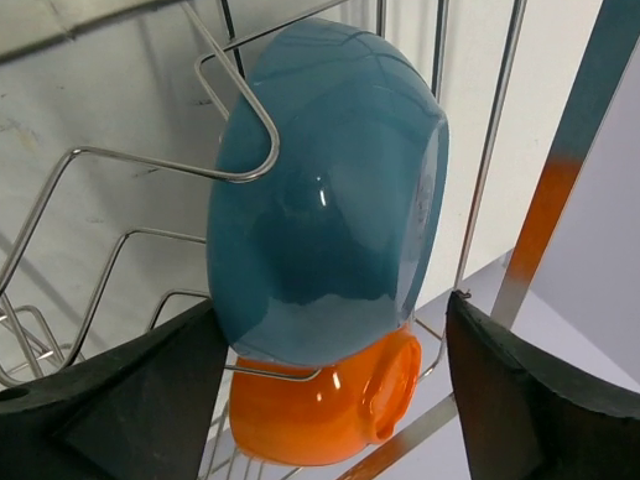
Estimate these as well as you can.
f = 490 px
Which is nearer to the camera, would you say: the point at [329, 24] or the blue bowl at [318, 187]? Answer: the blue bowl at [318, 187]
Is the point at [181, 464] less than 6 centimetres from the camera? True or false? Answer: false
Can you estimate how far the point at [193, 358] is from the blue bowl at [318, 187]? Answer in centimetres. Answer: approx. 5.2 centimetres
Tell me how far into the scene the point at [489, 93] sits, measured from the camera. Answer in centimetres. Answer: approx. 29.2 centimetres
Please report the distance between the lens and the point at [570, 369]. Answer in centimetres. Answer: approx. 8.6 centimetres
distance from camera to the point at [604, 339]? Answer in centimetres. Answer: approx. 46.7 centimetres
